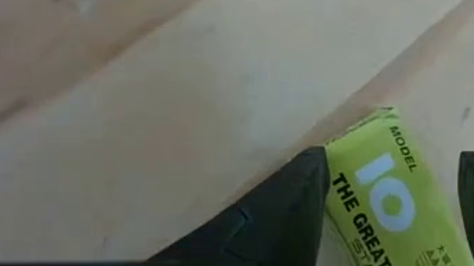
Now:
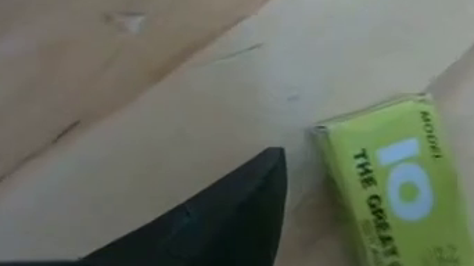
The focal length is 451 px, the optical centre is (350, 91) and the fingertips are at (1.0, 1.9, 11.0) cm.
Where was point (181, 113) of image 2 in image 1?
[134, 95]
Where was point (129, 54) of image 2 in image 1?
[77, 35]
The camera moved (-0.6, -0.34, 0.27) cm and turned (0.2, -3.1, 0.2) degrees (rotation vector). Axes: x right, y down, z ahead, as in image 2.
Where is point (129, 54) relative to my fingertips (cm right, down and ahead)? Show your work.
In image 1: (77, 35)
Lens distortion: small
Corrected for the turn = (77, 35) rotated by (-0.2, 3.1, -0.2) degrees = (109, 39)
Shift in x = 109 - 129 = -20 px
Pixels from centre = 109 - 350 = -241 px
Depth = (focal length * move right - pixels from centre * move ahead) / shift = (451 * (-0.6) - (-241) * 0.27) / (-20) = (-270.6 - (-65.07)) / (-20) = -205.53 / (-20) = 10.3 cm
Right of the camera = (x - centre x) * depth / focal length = (129 - 350) * 10.3 / 451 = -5.0 cm
Down from the camera = (y - centre y) * depth / focal length = (54 - 91) * 10.3 / 451 = -0.8 cm
Offset = (right, down, depth) - fingertips = (-5.0, -0.8, 10.3) - (1.0, 1.9, 11.0) = (-6.0, -2.7, -0.7) cm
Would closing now pinch that exact spot? no
